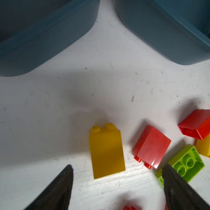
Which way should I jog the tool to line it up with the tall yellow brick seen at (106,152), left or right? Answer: That's left.
